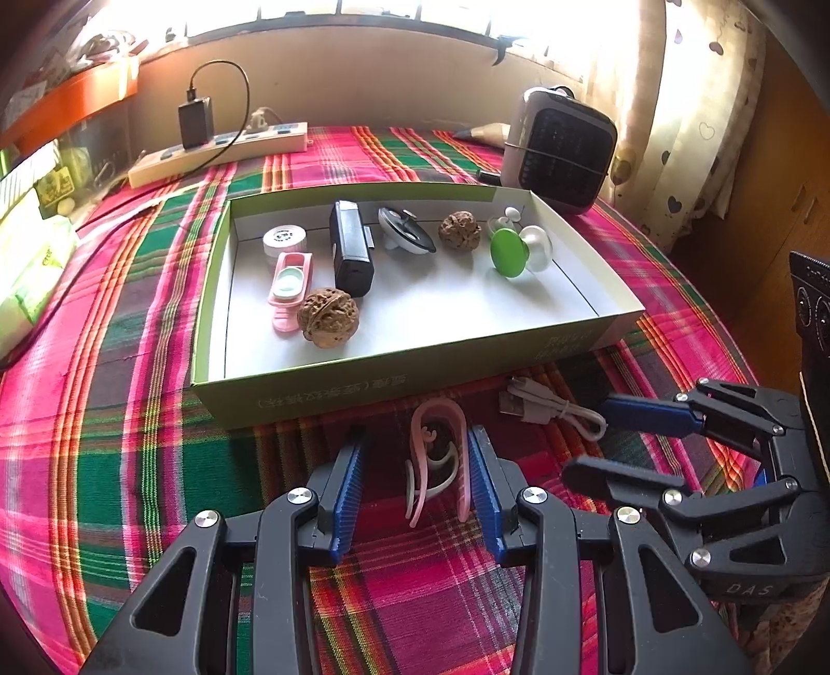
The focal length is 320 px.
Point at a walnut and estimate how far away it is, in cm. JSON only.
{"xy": [330, 315], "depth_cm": 13.4}
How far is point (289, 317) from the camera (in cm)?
14.4
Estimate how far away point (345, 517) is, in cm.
7.8
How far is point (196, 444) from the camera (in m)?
0.111
